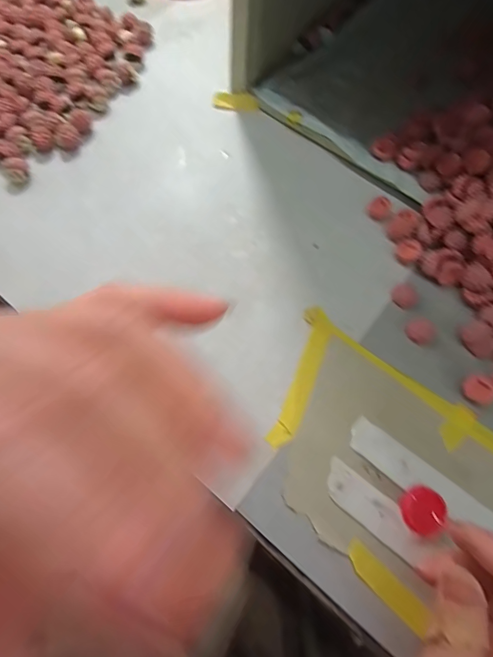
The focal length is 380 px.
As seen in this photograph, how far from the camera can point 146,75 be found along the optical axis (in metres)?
0.39

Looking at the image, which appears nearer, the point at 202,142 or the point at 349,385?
the point at 349,385

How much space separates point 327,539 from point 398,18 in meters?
0.52

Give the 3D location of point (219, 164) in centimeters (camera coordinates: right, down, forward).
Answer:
(-2.6, -15.7, 35.7)

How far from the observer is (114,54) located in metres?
0.39

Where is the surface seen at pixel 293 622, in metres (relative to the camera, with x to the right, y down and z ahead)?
(0.039, 0.251, 0.339)

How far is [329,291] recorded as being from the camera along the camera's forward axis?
0.32 m

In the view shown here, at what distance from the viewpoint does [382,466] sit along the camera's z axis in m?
0.27

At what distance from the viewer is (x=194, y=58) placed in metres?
0.41

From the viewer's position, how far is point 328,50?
38.5 cm

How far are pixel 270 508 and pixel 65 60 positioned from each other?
17.72 inches

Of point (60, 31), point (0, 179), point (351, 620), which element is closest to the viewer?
point (351, 620)

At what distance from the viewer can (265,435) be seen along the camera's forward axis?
0.893 ft

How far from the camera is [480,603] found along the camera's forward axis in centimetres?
18.2

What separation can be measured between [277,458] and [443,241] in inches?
8.67

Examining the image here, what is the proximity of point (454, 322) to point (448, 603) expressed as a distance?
0.19 meters

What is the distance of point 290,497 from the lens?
10.27 inches

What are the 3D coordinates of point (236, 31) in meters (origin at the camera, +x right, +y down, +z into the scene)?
(-0.009, -0.260, 0.323)

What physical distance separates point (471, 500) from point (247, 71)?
0.40m

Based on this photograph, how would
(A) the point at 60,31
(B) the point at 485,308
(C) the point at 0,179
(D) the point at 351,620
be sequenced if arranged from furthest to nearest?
(A) the point at 60,31
(C) the point at 0,179
(B) the point at 485,308
(D) the point at 351,620

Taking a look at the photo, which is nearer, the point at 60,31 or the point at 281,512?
the point at 281,512

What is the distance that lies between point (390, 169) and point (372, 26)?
0.633ft

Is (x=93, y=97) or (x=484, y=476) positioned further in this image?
(x=93, y=97)
